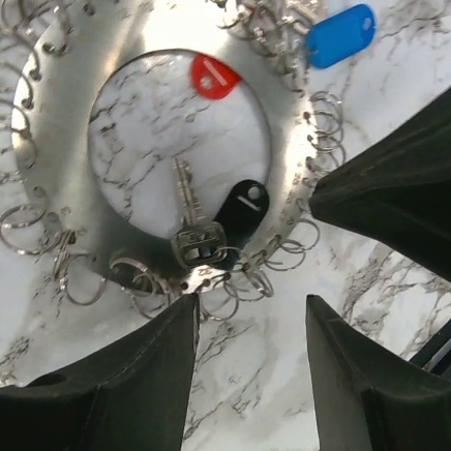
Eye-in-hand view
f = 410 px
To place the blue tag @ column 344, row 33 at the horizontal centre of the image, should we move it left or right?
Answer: left
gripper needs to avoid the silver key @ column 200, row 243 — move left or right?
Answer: right
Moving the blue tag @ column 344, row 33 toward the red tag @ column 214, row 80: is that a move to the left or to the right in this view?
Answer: left
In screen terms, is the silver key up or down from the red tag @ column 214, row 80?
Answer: down
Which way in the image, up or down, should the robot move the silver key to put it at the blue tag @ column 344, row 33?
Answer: up
